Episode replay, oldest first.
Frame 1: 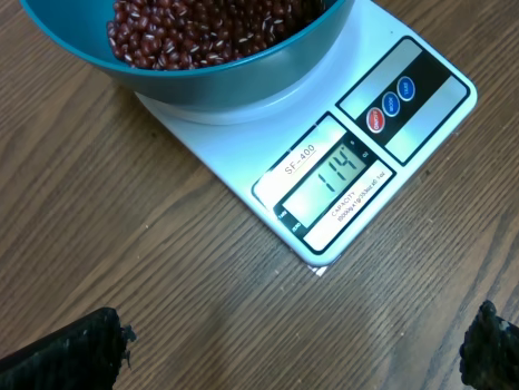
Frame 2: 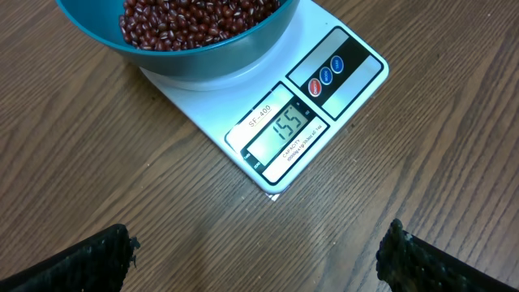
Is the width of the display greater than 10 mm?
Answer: yes
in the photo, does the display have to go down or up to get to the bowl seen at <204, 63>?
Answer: up
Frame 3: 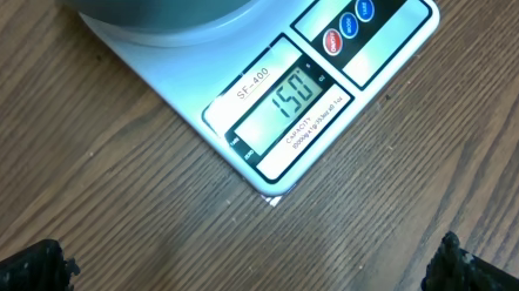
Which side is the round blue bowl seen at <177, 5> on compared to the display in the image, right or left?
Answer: left
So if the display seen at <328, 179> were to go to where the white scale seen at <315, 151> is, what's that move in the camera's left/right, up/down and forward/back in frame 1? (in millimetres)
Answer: 7 mm left, 17 mm up, 3 mm forward
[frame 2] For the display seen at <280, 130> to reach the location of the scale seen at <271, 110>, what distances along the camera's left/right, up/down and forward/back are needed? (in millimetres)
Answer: 7 mm left, 17 mm up, 3 mm forward
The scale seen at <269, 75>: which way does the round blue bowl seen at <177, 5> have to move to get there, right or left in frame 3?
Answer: right
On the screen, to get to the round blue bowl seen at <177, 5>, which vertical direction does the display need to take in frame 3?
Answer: up
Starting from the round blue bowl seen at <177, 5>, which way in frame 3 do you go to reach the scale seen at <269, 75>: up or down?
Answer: down
